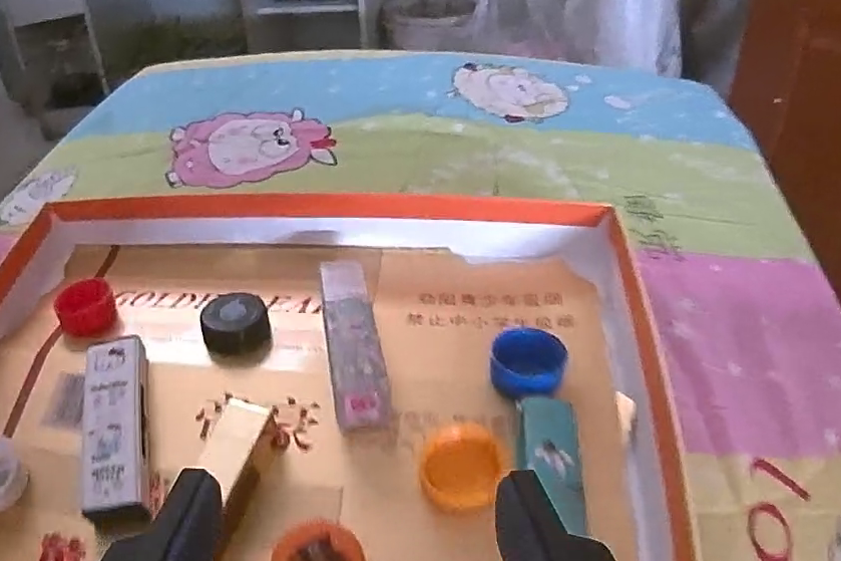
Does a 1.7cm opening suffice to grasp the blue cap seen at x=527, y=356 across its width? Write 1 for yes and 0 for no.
0
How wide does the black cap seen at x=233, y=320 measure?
2.9cm
